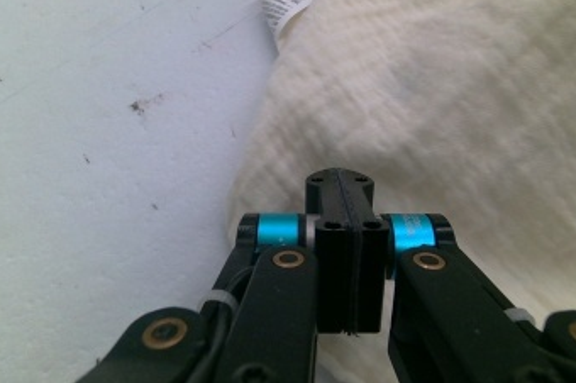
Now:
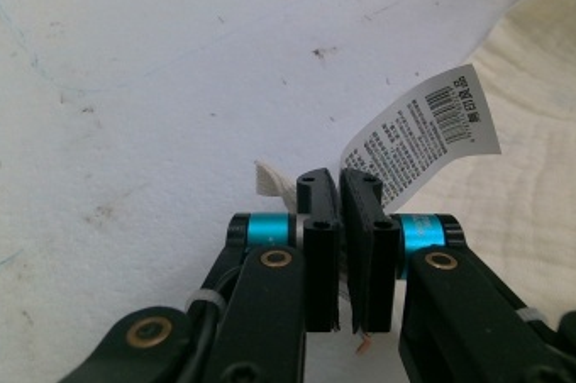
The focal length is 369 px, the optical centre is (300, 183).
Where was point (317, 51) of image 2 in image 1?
[136, 105]
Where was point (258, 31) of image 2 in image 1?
[53, 87]
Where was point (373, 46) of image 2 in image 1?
[213, 84]
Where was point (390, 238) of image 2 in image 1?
on the gripper
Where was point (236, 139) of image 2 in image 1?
[11, 266]
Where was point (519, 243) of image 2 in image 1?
hidden
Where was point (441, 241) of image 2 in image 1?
on the gripper
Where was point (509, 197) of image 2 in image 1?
hidden
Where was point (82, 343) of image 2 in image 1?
out of view
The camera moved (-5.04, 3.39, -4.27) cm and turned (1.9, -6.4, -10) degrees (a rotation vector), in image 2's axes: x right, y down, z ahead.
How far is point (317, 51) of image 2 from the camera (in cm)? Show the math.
Same point in image 1: (136, 105)
Lens distortion: small
Corrected for the turn = (136, 105) rotated by (-1.9, 6.4, 10) degrees = (198, 98)
Shift in x = 198 - 317 = -119 px
Pixels from centre = 198 - 300 = -102 px
Depth = (focal length * move right - pixels from centre * move ahead) / shift = (369 * (-5.04) - (-102) * (-4.27)) / (-119) = (-1859.76 - 435.54) / (-119) = -2295.3 / (-119) = 19.3 cm
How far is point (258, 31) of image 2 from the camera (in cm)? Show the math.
Same point in image 1: (53, 87)
Lens distortion: small
Corrected for the turn = (53, 87) rotated by (-1.9, 6.4, 10) degrees = (128, 70)
Shift in x = 128 - 258 = -130 px
Pixels from centre = 128 - 300 = -172 px
Depth = (focal length * move right - pixels from centre * move ahead) / shift = (369 * (-5.04) - (-172) * (-4.27)) / (-130) = (-1859.76 - 734.44) / (-130) = -2594.2 / (-130) = 20.0 cm
